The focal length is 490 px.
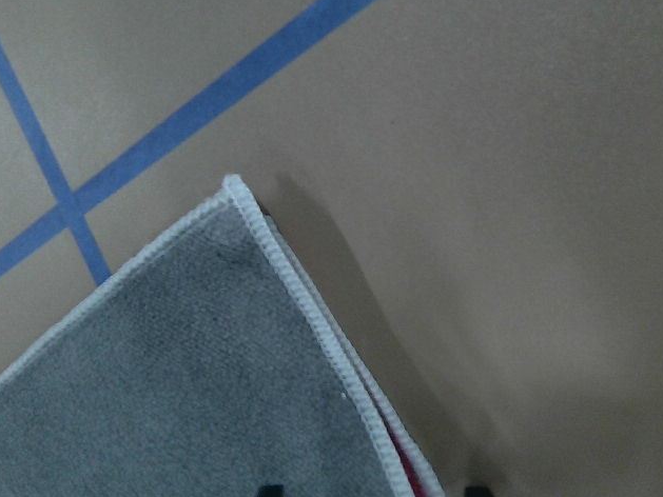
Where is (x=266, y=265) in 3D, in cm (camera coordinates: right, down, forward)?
(-2.1, 0.6, 15.7)

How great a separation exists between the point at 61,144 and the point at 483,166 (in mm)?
160

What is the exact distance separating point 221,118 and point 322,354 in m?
0.08

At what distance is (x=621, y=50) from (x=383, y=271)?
8.4 centimetres

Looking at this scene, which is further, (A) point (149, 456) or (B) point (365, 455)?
(A) point (149, 456)

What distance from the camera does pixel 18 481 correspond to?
0.23m

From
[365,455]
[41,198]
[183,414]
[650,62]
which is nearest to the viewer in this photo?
[650,62]

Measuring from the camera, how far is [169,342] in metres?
0.18

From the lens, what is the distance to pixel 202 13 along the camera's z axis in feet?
0.52

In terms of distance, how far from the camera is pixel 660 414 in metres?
0.13

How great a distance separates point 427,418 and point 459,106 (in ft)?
0.31

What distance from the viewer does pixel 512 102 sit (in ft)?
0.42

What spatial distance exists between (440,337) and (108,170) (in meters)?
0.14

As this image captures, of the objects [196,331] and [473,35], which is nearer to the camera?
[473,35]

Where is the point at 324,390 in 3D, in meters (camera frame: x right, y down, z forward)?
(-0.002, 0.045, 0.155)

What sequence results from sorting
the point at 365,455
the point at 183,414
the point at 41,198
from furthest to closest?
the point at 41,198 → the point at 183,414 → the point at 365,455

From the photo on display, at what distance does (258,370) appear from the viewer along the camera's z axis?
16.3 centimetres

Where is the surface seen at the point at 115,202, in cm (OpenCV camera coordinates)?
(-8.3, -1.8, 18.6)

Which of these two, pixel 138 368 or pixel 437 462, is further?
pixel 138 368

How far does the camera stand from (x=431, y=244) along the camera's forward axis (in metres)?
0.14

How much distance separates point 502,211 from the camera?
133 mm

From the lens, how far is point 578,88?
12.1 centimetres

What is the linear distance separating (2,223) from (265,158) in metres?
0.14
